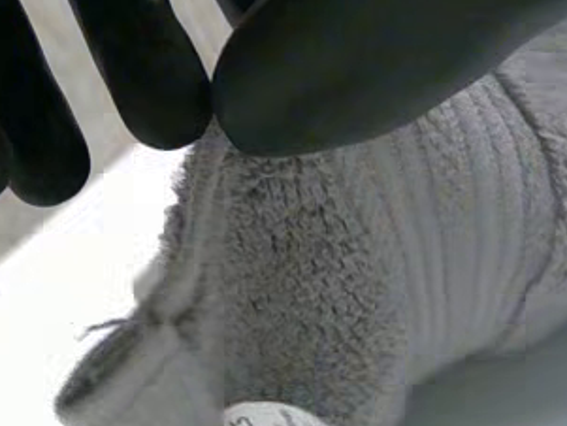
viewer distance to the point at (53,19) (centimetres): 57.8
the point at (83,304) z distance from camera (centimetres): 46.4
distance camera to the point at (93,93) (centimetres): 61.0
closer: the point at (19,345) or the point at (200,10): point at (19,345)
the point at (19,345)–the point at (83,304) distance (centimetres): 5.1
the point at (29,389) range from camera (centimetres): 41.6
distance the point at (81,325) to the point at (200,10) (centimetres): 33.0
